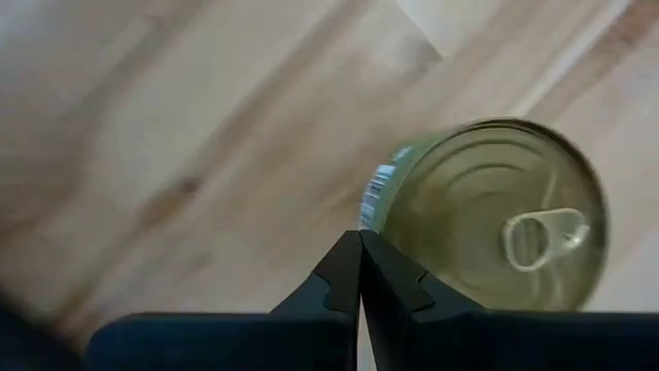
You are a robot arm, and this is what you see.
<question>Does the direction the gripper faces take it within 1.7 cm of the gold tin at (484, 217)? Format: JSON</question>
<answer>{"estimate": false}</answer>
